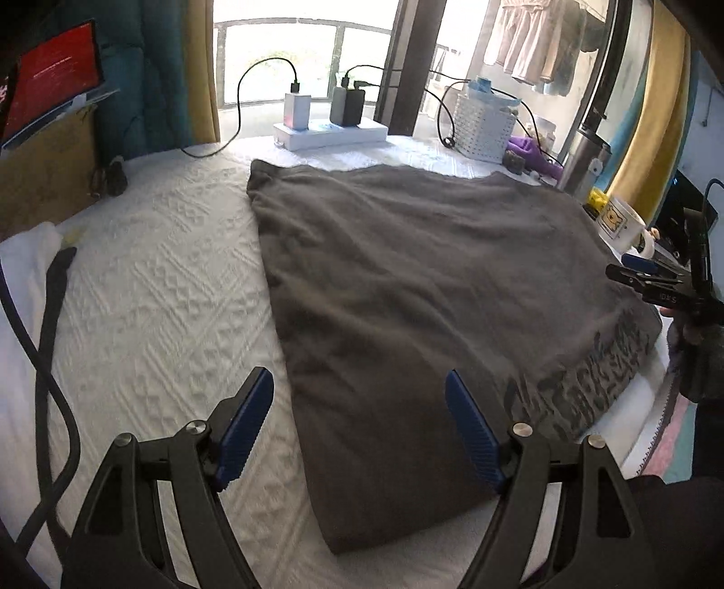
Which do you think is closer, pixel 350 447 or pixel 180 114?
pixel 350 447

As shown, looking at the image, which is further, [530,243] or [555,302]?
[530,243]

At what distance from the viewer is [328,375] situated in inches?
5.55

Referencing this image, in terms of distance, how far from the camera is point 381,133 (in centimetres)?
42.1

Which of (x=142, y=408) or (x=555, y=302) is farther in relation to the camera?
(x=555, y=302)

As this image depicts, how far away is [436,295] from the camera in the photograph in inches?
7.46

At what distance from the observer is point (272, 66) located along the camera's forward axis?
1.28 metres

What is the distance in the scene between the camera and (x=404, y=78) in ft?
1.36

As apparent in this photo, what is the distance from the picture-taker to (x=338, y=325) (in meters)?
0.16

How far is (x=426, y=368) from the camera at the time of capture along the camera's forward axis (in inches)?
5.95

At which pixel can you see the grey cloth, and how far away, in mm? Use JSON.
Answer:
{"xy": [430, 290], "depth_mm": 189}

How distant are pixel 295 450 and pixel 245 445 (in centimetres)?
5.3

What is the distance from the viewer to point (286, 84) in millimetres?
1429

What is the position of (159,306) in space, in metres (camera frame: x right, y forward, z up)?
(-0.138, 0.156, -0.006)

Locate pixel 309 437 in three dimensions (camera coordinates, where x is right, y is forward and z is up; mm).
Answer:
(-24, 123, -68)

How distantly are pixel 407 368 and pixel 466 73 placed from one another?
2.43 metres

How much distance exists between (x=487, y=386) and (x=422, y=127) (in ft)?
1.92

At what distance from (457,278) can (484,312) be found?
35 mm
